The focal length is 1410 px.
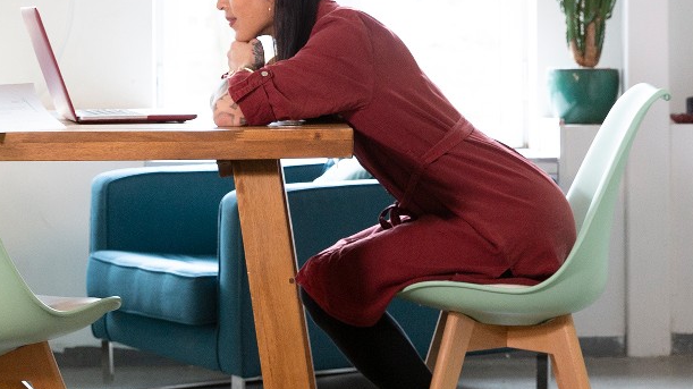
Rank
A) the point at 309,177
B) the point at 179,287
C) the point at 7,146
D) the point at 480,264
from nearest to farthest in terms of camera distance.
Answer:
the point at 7,146
the point at 480,264
the point at 179,287
the point at 309,177

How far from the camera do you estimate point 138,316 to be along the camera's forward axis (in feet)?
13.4

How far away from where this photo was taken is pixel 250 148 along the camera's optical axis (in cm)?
246

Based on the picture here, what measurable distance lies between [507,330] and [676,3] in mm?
2572

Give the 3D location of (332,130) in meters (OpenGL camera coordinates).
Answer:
(-0.02, 0.11, -2.48)

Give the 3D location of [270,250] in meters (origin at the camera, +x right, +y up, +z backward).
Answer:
(-0.14, -0.10, -2.56)

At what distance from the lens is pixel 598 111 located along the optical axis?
4.81 m

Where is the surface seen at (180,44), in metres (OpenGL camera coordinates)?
(-0.61, 0.55, -5.19)

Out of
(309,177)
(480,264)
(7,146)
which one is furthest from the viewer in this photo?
(309,177)

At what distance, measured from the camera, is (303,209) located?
3827 millimetres

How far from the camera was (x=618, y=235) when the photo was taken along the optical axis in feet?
15.9

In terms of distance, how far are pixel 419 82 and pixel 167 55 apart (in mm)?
2459

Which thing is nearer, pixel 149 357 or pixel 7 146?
pixel 7 146

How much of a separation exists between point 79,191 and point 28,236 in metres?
0.24

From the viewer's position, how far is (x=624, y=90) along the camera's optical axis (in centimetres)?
492

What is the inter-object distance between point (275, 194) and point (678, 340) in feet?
8.88

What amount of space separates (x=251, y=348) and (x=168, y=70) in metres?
1.73

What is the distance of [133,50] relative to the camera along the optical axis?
193 inches

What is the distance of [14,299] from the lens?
96.1 inches

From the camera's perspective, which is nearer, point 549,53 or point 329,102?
point 329,102

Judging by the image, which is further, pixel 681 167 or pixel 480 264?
pixel 681 167

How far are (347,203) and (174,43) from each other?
5.11ft

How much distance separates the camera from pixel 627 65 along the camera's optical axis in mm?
4875
